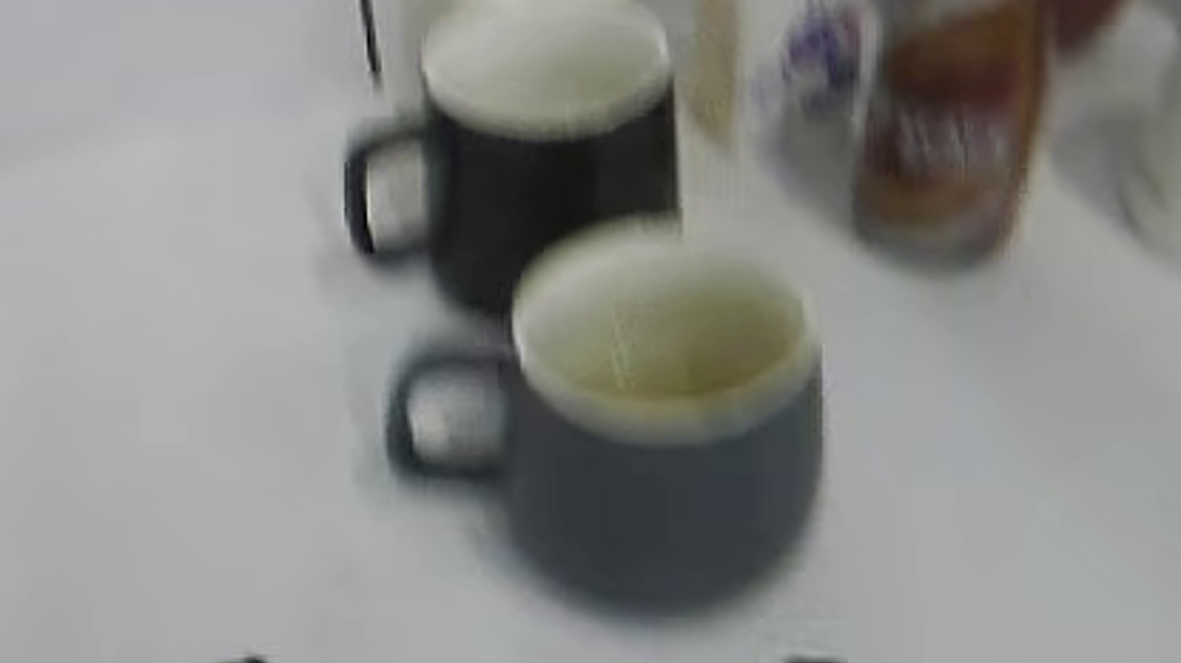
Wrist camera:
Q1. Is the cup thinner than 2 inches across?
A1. No.

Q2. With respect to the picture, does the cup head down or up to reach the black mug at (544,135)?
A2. up

